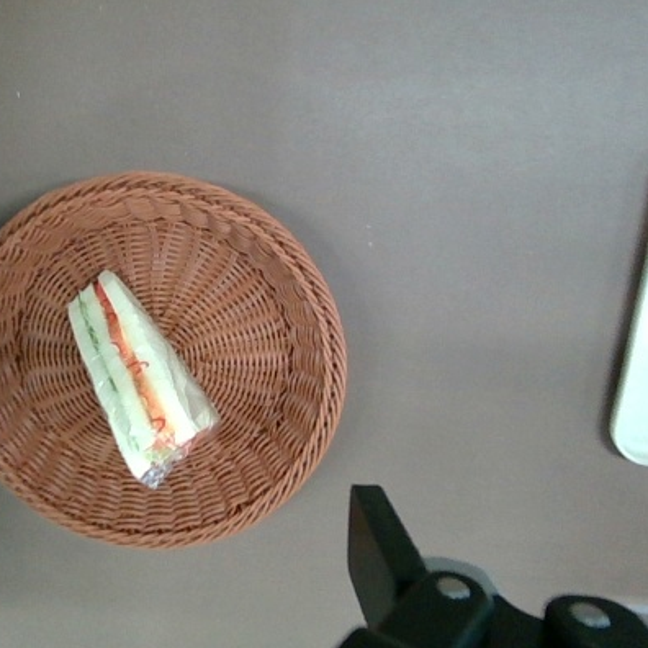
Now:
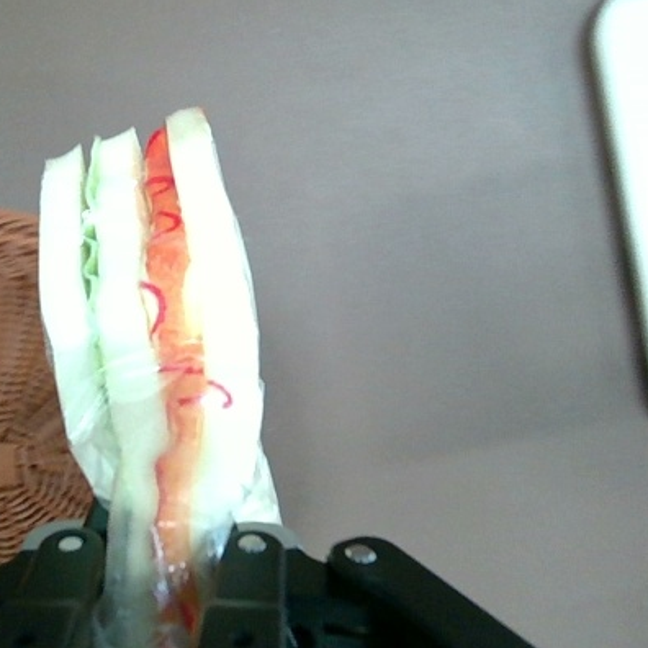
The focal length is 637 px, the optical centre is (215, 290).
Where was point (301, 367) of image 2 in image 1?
[380, 343]
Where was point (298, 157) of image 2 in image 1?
[429, 195]
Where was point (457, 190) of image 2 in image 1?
[531, 251]
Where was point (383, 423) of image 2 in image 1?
[423, 395]
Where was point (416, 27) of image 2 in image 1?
[547, 124]
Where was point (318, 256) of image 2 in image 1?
[418, 269]
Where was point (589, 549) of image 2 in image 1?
[527, 509]
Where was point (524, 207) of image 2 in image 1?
[573, 275]
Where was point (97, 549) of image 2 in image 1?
on the gripper
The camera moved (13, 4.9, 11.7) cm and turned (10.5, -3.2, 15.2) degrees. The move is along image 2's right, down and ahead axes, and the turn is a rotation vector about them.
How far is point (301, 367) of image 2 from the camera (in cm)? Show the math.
In image 1: (380, 343)
Lens distortion: small
Corrected for the turn = (380, 343) rotated by (-10.5, 3.2, -15.2) degrees = (448, 411)
Disparity in x = 448 - 301 = 147 px
Pixels from centre = 448 - 215 = 233 px
Depth = (focal length × move right - pixels from centre × move ahead) / disparity = (637 × 13 - 233 × 11.7) / 147 = (8281 - 2726.1) / 147 = 5554.9 / 147 = 37.8 cm
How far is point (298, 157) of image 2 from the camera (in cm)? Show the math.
In image 1: (429, 195)
Lens distortion: small
Corrected for the turn = (429, 195) rotated by (-10.5, 3.2, -15.2) degrees = (447, 253)
Disparity in x = 447 - 298 = 149 px
Pixels from centre = 447 - 215 = 232 px
Depth = (focal length × move right - pixels from centre × move ahead) / disparity = (637 × 13 - 232 × 11.7) / 149 = (8281 - 2714.4) / 149 = 5566.6 / 149 = 37.4 cm
